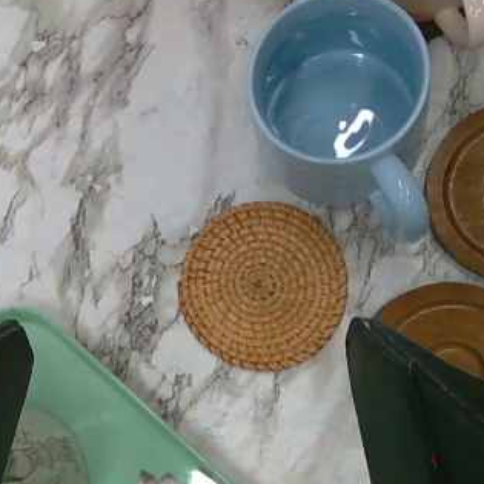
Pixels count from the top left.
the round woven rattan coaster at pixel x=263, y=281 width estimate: 0.11 meters
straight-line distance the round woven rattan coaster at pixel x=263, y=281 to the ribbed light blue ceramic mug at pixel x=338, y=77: 0.13 meters
